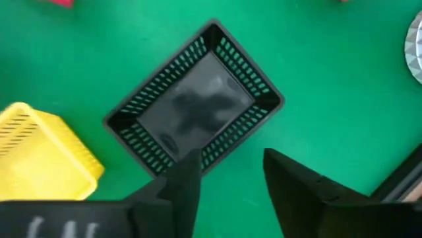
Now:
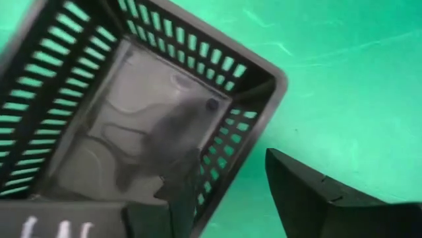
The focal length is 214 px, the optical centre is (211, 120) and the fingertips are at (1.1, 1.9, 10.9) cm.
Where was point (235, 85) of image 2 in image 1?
[260, 95]
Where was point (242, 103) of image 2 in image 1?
[260, 104]
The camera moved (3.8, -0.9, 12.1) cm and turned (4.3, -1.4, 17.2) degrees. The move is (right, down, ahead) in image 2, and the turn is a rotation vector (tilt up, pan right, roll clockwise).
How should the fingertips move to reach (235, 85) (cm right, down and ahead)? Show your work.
Match in image 1: (260, 95)
Lens distortion: small, but there's too little parallax to triangulate reliably
Depth by eye: about 13.0 cm
Right of the camera = (x - centre x) * depth / focal length = (235 - 211) * 13.0 / 214 = 1.5 cm
Down from the camera = (y - centre y) * depth / focal length = (85 - 120) * 13.0 / 214 = -2.1 cm
From the fingertips = (right, down, depth) - fingertips = (1.5, -2.1, 13.0) - (1.1, 1.9, 10.9) = (0.4, -4.0, 2.1) cm
Between the fingers? no
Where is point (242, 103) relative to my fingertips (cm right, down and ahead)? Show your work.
Match in image 1: (260, 104)
Lens distortion: small, but there's too little parallax to triangulate reliably
Depth by eye: about 13.7 cm
Right of the camera = (x - centre x) * depth / focal length = (242 - 211) * 13.7 / 214 = 2.0 cm
Down from the camera = (y - centre y) * depth / focal length = (103 - 120) * 13.7 / 214 = -1.1 cm
From the fingertips = (right, down, depth) - fingertips = (2.0, -1.1, 13.7) - (1.1, 1.9, 10.9) = (0.9, -3.0, 2.8) cm
Between the fingers? no
